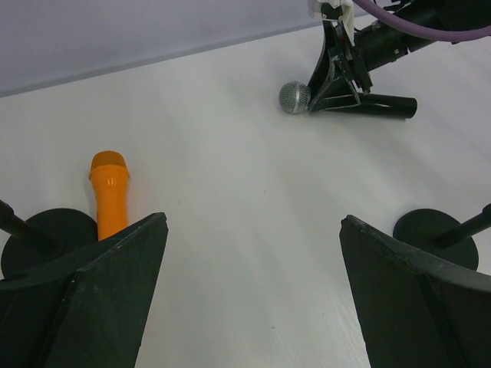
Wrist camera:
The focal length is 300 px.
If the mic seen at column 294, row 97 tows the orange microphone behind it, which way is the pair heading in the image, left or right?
Right.
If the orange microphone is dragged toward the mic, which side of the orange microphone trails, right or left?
Left.
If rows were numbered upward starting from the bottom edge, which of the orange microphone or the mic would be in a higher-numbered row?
The mic.
